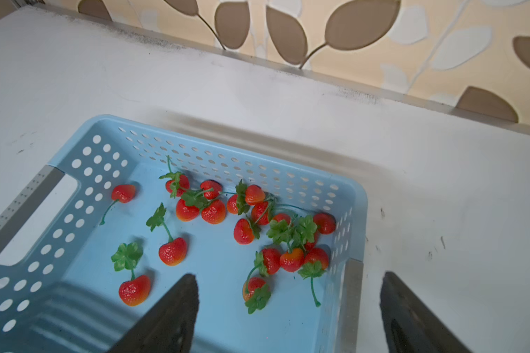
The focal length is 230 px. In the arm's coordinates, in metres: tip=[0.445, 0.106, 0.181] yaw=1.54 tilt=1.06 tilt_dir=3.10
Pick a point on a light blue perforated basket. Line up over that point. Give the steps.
Light blue perforated basket: pixel (41, 311)
Where the gripper would land: (280, 311)
Offset right in the picture ≈ -0.241 m
Offset up in the picture ≈ -0.001 m
Picture right, in the arm's axes = (cos(yaw), sin(yaw)) = (cos(1.54), sin(1.54)) = (0.031, 1.000)
Picture up, in the arm's axes = (-sin(yaw), cos(yaw)) = (-1.000, 0.031)
Move = offset right × picture right + offset up × picture up = -0.241 × (0.031, 1.000) + (-0.001) × (-1.000, 0.031) = (-0.006, -0.241) m
Goal = tip + move = (0.445, 0.106) + (-0.006, -0.241) = (0.439, -0.135) m
Distance to move = √((-0.006)² + (-0.241)²) = 0.241 m
Already lined up (within 0.02 m)? 0.241 ≥ 0.02, so no
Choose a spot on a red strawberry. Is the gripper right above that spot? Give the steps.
Red strawberry: pixel (325, 220)
Where the gripper would land: (280, 311)
Offset right in the picture ≈ 0.050 m
Offset up in the picture ≈ 0.083 m
Picture right, in the arm's axes = (cos(yaw), sin(yaw)) = (cos(1.54), sin(1.54)) = (0.031, 1.000)
Picture up, in the arm's axes = (-sin(yaw), cos(yaw)) = (-1.000, 0.031)
Move = offset right × picture right + offset up × picture up = 0.050 × (0.031, 1.000) + 0.083 × (-1.000, 0.031) = (-0.081, 0.053) m
Goal = tip + move = (0.445, 0.106) + (-0.081, 0.053) = (0.364, 0.159) m
Distance to move = √((-0.081)² + 0.053²) = 0.097 m
Lined up (within 0.02 m)? 0.097 ≥ 0.02, so no
